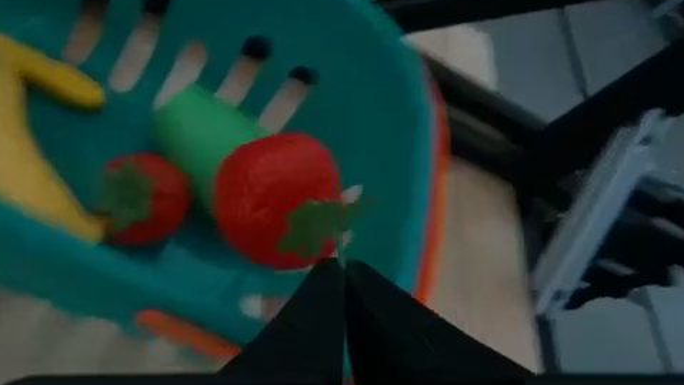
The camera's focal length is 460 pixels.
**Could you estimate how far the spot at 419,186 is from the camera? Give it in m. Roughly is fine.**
0.18 m

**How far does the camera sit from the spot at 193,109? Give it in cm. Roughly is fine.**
21 cm

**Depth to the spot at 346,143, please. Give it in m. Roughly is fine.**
0.23 m

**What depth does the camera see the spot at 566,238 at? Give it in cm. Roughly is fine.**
33 cm

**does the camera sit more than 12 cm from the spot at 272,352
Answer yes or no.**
no

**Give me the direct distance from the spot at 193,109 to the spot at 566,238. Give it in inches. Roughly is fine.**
10 in

